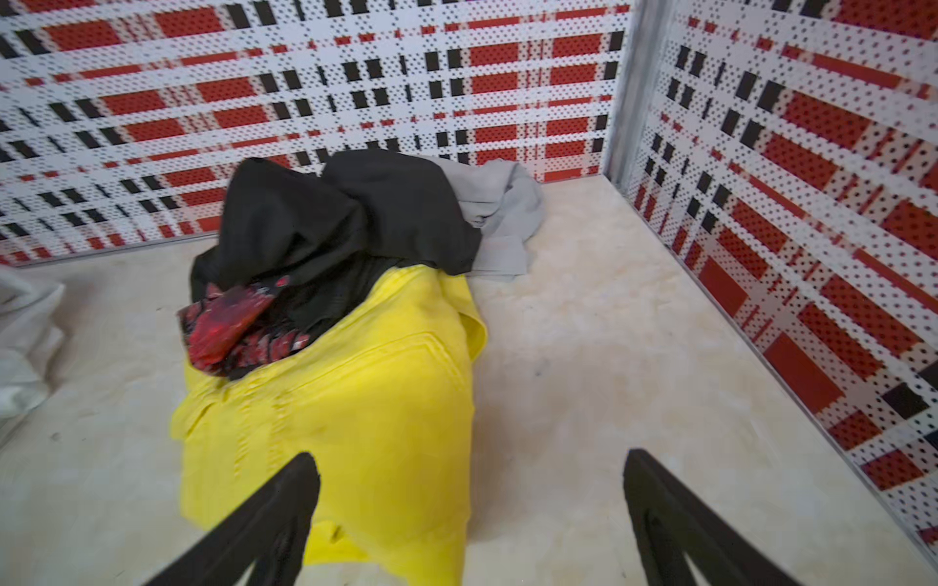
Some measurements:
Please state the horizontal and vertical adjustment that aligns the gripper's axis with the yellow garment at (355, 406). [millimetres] left by 73 mm, down by 70 mm
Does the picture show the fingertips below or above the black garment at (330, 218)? below
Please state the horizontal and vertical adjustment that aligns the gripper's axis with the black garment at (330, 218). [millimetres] left by 93 mm, up by 27 mm
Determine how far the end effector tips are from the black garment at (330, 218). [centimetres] 18.2 cm
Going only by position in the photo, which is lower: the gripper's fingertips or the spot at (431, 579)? the spot at (431, 579)
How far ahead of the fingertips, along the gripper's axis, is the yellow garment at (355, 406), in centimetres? 9.3 cm
